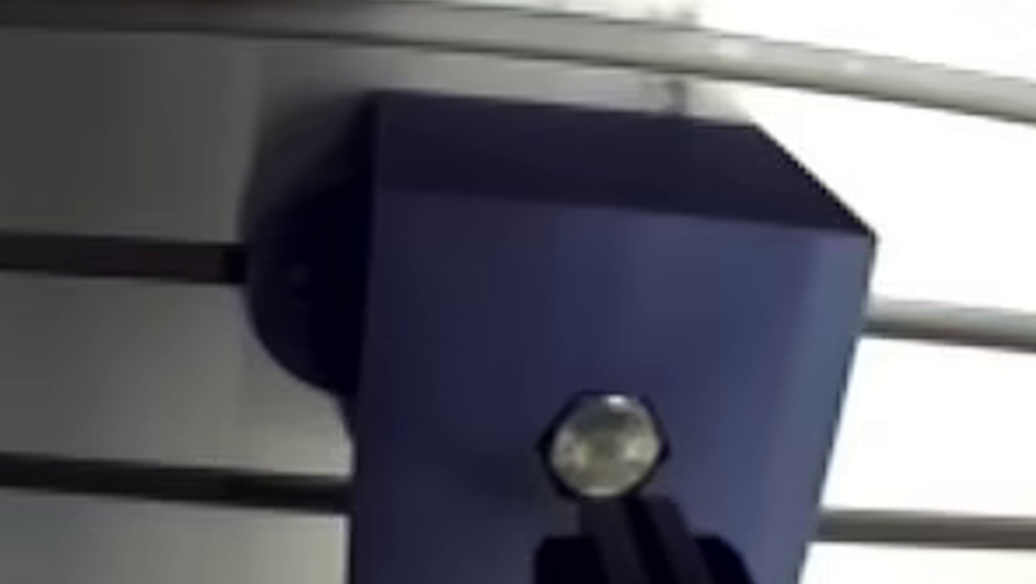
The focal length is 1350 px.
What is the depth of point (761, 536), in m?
0.206
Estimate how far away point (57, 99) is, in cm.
24.7
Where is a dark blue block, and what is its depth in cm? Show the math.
Position in the image: (617, 253)
Edges: (360, 364), (843, 388)
Size in pixels = sqrt((843 - 360)^2 + (388 - 364)^2) = 484 px
Real size ≈ 7.3 cm
Distance = focal length * real size / size in pixels = 1350 * 7.3 / 484 = 20.4 cm
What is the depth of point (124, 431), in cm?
27.8
